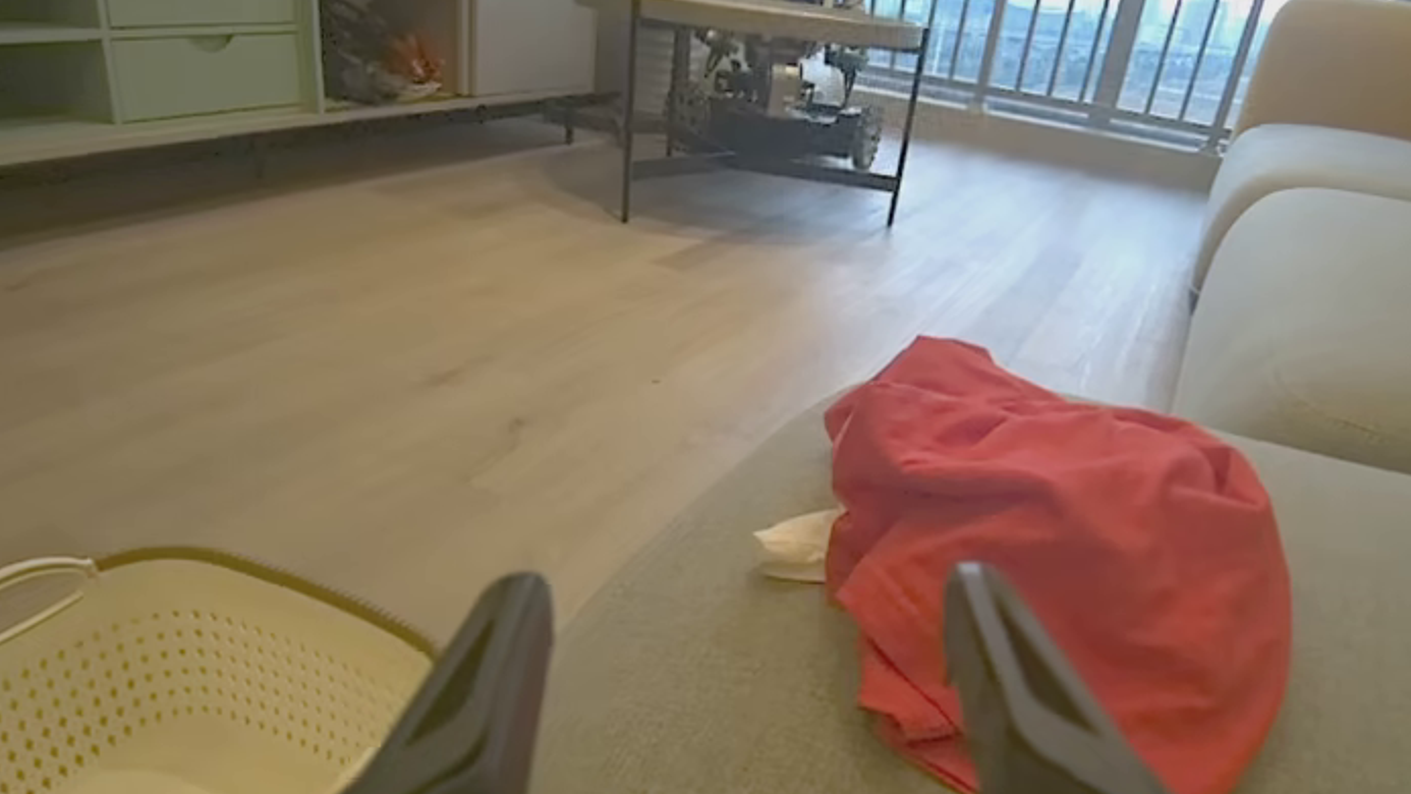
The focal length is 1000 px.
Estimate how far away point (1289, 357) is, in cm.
80.0
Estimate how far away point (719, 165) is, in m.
2.631
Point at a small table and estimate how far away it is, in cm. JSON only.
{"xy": [760, 13], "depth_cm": 202.6}
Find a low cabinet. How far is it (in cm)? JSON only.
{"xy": [49, 25], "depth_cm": 158.2}
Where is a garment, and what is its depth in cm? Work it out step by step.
Position in the image: (1065, 552)
Edge pixels: (828, 553), (1291, 606)
Apparent size = sqrt((1291 - 828)^2 + (606 - 553)^2) = 466 px
Actual size: about 15.0 cm
Depth = focal length * actual size / apparent size = 1000 * 15.0 / 466 = 32.2 cm
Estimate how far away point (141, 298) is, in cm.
151.3
